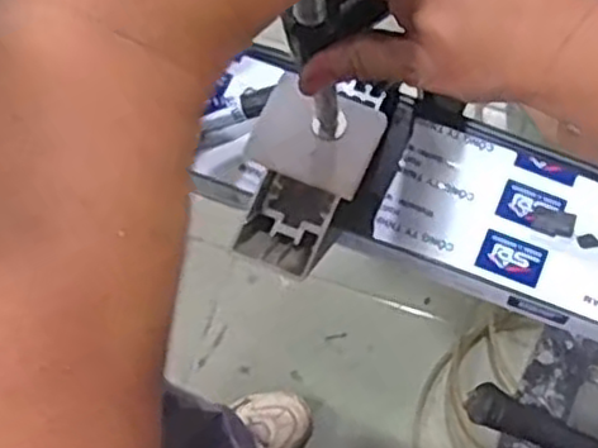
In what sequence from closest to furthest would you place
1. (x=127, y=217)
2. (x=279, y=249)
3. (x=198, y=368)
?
(x=127, y=217) → (x=279, y=249) → (x=198, y=368)

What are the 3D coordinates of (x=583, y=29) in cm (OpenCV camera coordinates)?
(12.6, -8.7, 36.5)

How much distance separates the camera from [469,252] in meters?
0.567

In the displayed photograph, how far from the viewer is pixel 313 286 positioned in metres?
1.460

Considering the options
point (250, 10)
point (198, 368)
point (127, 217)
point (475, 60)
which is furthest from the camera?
point (198, 368)

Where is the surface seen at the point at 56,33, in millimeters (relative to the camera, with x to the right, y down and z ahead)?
(-64, -51, 251)

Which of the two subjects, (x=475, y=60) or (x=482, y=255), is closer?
(x=475, y=60)

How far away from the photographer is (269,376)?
1448 millimetres

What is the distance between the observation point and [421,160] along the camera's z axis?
59.3 centimetres

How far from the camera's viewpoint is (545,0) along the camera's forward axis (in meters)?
0.381

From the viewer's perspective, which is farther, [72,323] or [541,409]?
[541,409]

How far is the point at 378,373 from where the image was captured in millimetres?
1435

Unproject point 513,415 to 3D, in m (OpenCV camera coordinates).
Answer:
(0.143, 0.129, 0.542)

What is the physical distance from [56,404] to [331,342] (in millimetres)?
1250

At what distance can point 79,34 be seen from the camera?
252 mm

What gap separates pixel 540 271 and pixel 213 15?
1.176 feet

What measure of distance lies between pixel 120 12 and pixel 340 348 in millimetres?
1232

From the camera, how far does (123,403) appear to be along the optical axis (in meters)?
0.230

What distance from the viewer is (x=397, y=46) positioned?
0.418m

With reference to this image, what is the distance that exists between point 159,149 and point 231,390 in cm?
122.8

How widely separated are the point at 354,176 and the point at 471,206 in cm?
9.1

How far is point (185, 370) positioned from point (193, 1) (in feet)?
4.024

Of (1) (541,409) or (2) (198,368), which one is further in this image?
(2) (198,368)
